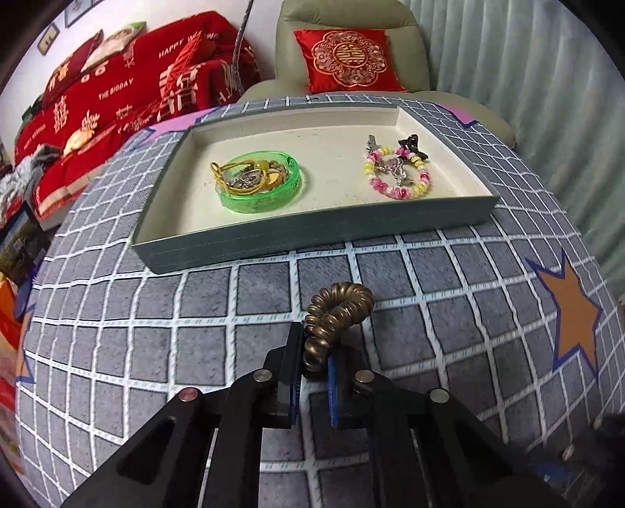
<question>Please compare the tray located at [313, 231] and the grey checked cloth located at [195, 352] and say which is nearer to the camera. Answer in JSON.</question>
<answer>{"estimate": "grey checked cloth"}</answer>
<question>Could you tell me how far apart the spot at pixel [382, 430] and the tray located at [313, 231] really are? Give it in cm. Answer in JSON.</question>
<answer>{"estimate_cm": 12}</answer>
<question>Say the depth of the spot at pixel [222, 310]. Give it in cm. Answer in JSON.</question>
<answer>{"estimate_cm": 14}</answer>
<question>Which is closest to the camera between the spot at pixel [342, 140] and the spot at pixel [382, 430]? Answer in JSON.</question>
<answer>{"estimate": "spot at pixel [382, 430]"}</answer>
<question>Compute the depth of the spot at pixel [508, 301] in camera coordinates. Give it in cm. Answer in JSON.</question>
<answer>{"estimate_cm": 14}</answer>
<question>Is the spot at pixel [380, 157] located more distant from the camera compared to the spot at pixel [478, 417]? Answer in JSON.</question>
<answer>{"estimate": true}</answer>
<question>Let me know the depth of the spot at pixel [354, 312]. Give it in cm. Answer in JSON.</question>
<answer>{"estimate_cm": 11}</answer>
